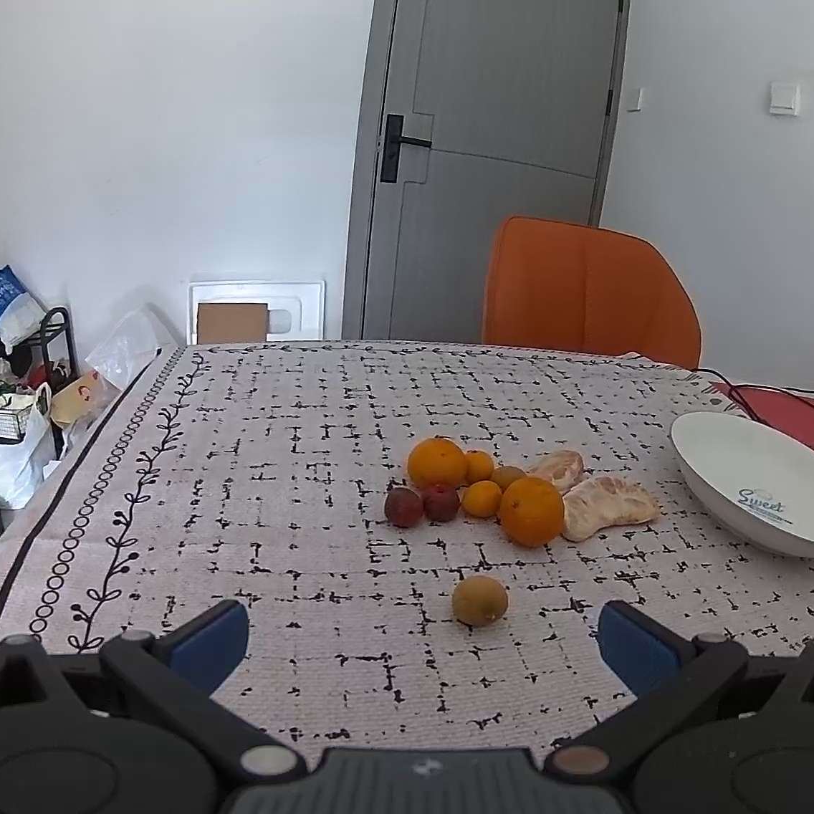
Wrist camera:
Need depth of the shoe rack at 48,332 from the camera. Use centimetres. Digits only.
144.7
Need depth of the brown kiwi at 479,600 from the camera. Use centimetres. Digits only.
26.0
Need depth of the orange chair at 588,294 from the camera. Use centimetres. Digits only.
92.0
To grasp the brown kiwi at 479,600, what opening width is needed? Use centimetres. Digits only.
2.9
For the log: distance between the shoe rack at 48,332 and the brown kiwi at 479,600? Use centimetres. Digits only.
186.9
